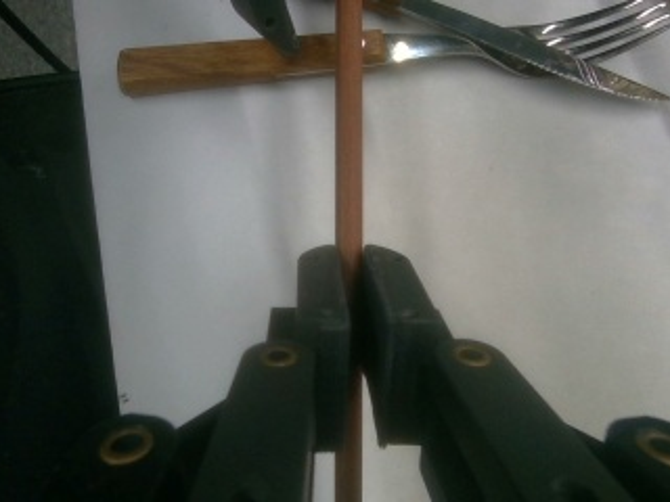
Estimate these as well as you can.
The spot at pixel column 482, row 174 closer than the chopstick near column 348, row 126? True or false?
False.

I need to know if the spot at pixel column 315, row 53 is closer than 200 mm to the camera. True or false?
True.

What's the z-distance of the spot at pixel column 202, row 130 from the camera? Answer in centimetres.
16.6 cm.

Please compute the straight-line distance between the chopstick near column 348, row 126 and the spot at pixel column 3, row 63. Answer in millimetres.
1034 mm.

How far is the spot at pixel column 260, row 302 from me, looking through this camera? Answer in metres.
0.152 m.

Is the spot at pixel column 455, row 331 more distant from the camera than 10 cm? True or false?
True.

